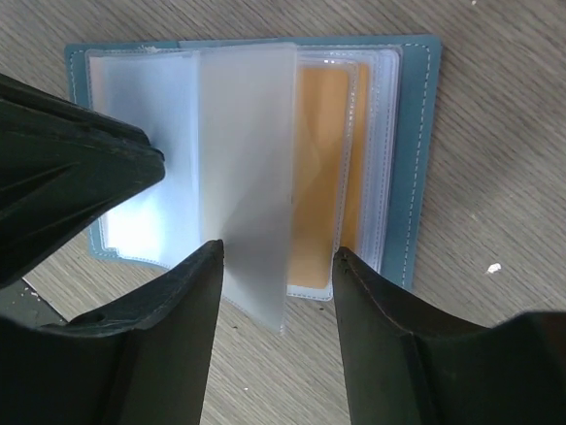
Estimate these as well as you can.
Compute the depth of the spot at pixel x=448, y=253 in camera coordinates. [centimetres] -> About 14.9 centimetres.
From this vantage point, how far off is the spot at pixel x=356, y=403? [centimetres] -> About 10.0 centimetres.
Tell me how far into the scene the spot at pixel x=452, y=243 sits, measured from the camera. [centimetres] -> About 14.8 centimetres.
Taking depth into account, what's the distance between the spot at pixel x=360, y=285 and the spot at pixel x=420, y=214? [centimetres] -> About 6.1 centimetres.
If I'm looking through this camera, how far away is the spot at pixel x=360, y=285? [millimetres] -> About 100 millimetres.
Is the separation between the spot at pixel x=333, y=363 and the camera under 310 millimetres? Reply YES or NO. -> YES.
